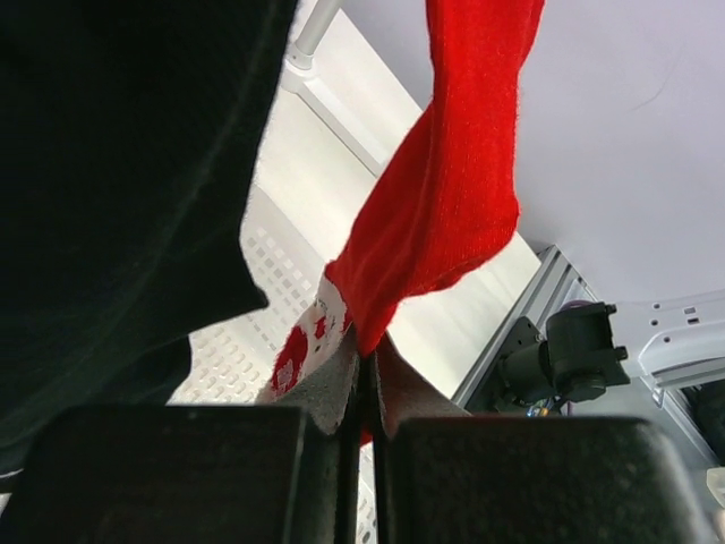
### Which object lies further away from the lens, the point at (698,107) or the point at (658,348)?
point at (698,107)

### The point at (242,334) and the point at (654,175): which is further from the camera?
point at (654,175)

### Which is the more distant of the point at (603,100) and the point at (357,356)?
point at (603,100)

### I need to know if the point at (377,159) is closer than 1000 mm to the camera. Answer yes or no.
Yes.

### Can you measure the point at (357,356) to the point at (658,348), in mm? Leave out the unit.
399

